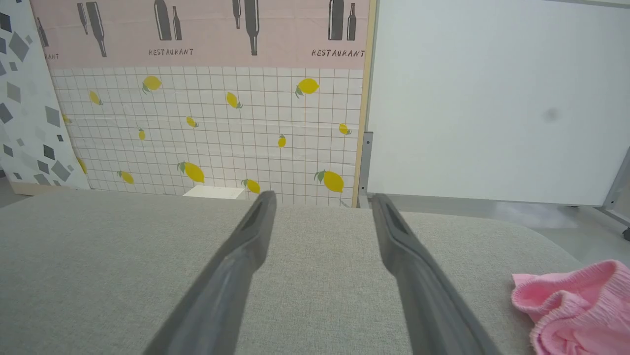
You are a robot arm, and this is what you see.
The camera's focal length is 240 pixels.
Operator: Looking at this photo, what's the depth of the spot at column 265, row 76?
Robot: 84.2 cm.
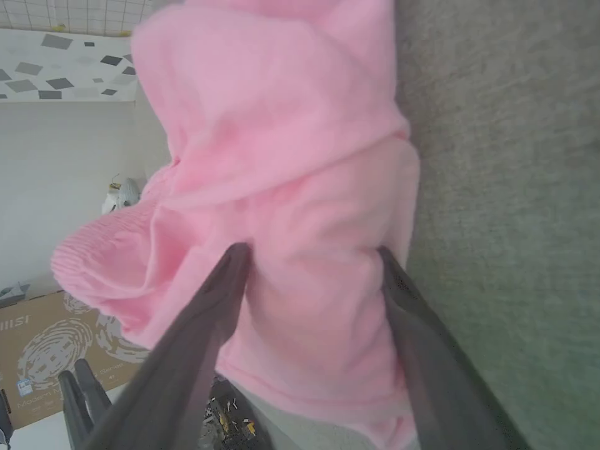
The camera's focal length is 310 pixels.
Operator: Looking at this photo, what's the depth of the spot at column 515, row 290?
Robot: 8.0 cm.
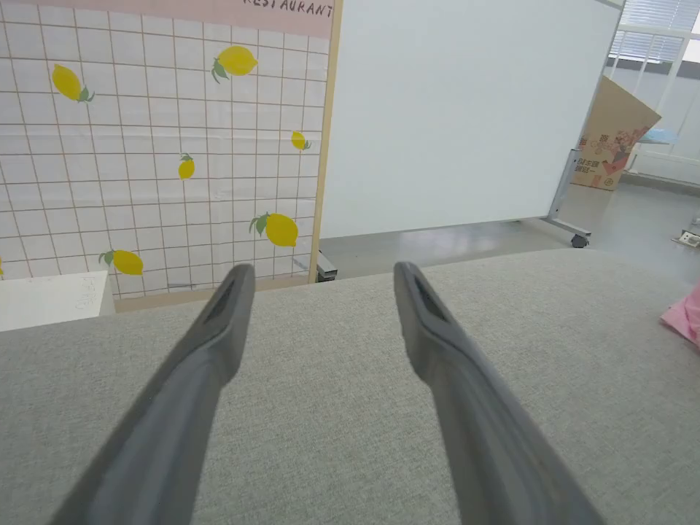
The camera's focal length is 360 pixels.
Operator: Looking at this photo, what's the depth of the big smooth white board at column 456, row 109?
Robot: 109.6 cm.
